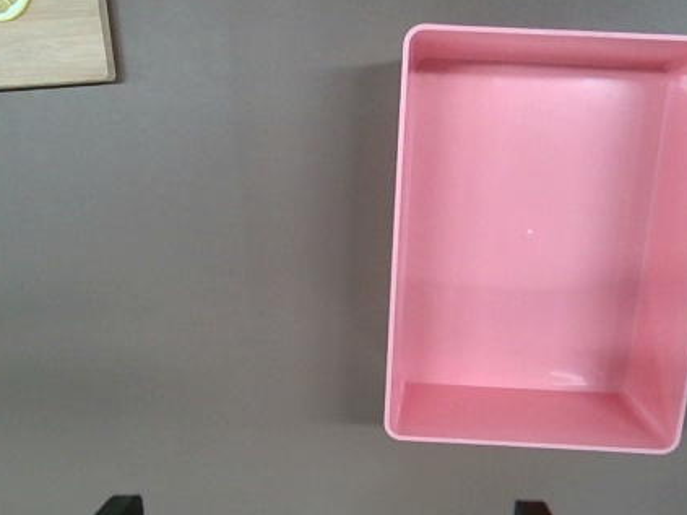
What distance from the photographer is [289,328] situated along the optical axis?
0.60 metres

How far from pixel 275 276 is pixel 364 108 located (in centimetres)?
17.4

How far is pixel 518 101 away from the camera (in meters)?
0.54

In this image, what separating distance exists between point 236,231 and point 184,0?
7.99 inches

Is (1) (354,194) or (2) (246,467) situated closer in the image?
(1) (354,194)

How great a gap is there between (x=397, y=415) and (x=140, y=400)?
267 mm

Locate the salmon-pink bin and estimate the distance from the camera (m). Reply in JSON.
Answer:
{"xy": [681, 249], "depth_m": 0.498}

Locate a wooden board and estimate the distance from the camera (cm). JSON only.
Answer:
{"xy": [31, 52], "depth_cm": 56.3}

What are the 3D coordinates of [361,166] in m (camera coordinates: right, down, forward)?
(0.017, -0.081, 0.567)

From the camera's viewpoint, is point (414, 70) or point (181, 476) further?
point (181, 476)

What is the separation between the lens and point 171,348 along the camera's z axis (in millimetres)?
616

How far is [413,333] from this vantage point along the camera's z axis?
592 millimetres

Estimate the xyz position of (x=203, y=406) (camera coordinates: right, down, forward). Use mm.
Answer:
(-138, 149, 625)

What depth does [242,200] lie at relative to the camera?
0.58 m

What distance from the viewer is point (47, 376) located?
63.3 centimetres

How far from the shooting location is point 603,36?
44.2 centimetres

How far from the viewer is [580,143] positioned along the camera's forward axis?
0.55 meters

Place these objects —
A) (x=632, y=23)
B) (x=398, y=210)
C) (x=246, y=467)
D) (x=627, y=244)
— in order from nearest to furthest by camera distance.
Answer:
(x=398, y=210), (x=632, y=23), (x=627, y=244), (x=246, y=467)

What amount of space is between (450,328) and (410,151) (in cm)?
16.9
